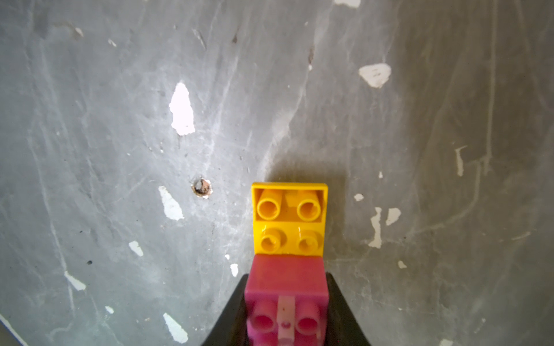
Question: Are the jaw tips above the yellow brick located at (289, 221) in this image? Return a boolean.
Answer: False.

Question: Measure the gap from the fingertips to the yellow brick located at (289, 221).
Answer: I'd put it at 1.3 inches.

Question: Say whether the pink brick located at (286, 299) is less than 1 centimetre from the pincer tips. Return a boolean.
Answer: False

